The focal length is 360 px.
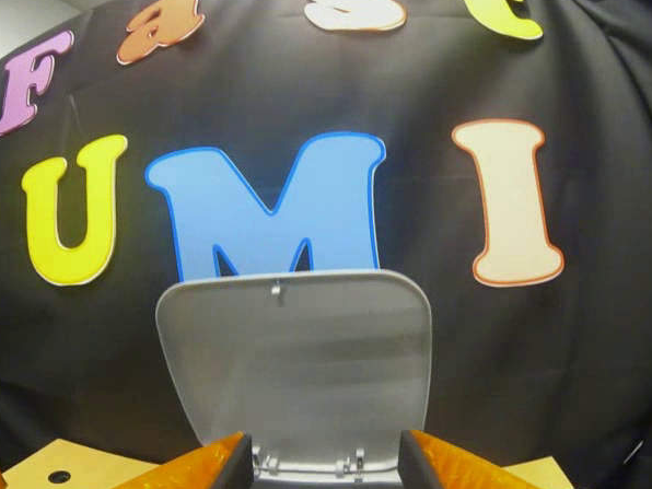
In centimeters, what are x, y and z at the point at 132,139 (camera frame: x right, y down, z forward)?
(-31.7, -20.9, 49.5)

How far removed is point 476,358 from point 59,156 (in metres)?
0.832

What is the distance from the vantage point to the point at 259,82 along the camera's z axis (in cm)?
48.9

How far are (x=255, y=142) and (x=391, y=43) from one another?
0.991ft

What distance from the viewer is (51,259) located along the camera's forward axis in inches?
19.34

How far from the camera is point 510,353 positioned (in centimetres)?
46.5

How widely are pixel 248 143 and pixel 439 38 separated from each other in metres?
0.393

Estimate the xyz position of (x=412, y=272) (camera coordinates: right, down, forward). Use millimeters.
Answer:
(122, 43, 476)

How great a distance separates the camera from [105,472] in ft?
1.355

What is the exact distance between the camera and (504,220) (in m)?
0.474

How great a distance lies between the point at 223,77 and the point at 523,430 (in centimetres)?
84.3

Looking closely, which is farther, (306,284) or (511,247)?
(511,247)

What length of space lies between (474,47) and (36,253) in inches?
35.32

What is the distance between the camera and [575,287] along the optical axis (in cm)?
46.2

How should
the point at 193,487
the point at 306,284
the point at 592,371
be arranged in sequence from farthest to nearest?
the point at 592,371 → the point at 306,284 → the point at 193,487

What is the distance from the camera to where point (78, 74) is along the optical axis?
0.513m

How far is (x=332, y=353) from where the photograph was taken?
224 millimetres

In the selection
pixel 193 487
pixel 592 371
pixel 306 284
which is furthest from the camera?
pixel 592 371

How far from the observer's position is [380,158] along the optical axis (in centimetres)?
47.8

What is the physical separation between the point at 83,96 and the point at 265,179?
0.463m

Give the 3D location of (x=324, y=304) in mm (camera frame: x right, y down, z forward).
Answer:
(-1, 42, 213)

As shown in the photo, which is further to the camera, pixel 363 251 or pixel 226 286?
pixel 363 251

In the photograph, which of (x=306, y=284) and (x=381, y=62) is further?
(x=381, y=62)
